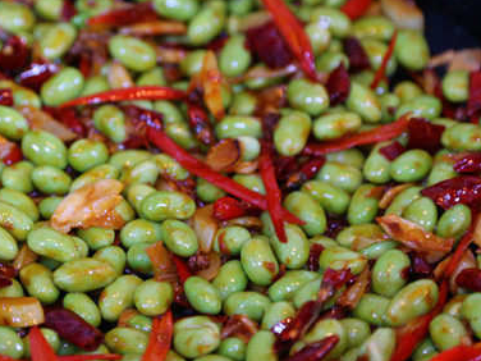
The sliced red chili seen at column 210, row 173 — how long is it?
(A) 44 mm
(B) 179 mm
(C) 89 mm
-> (A) 44 mm
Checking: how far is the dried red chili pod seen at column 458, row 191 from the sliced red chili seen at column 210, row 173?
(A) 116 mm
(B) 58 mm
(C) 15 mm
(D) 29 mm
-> (B) 58 mm
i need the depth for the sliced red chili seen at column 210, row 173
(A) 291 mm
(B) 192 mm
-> (A) 291 mm
